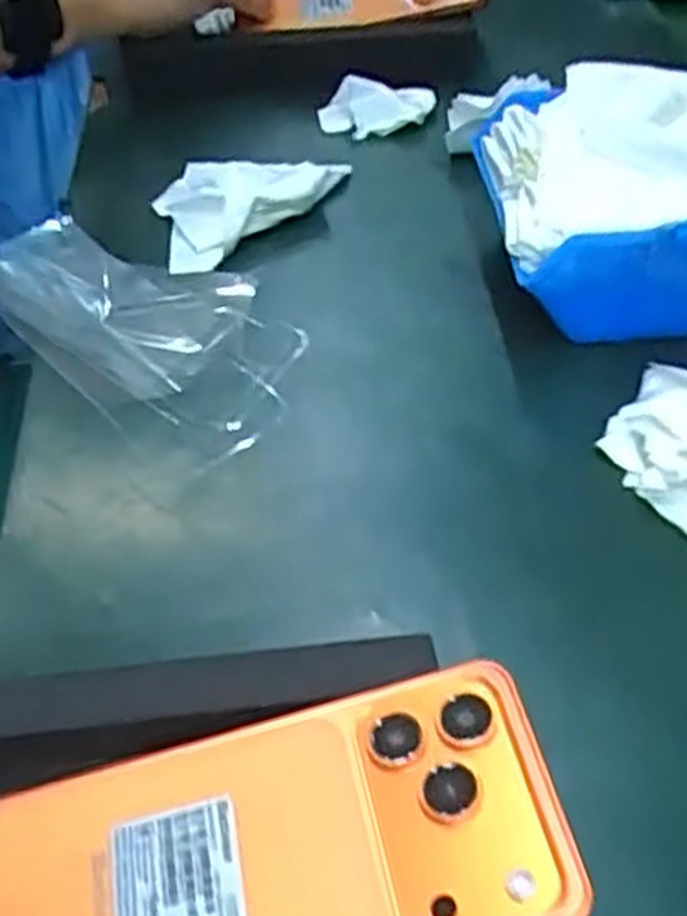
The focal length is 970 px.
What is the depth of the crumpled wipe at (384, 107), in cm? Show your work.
Opposite edges: (326, 104), (424, 122)
Physical span ≈ 5.9 cm
Span in the image = √((424 - 326)² + (122 - 104)²) = 100 px
Distance from the camera = focal length · physical span / span in the image = 970 · 5.9 / 100 = 57.2 cm
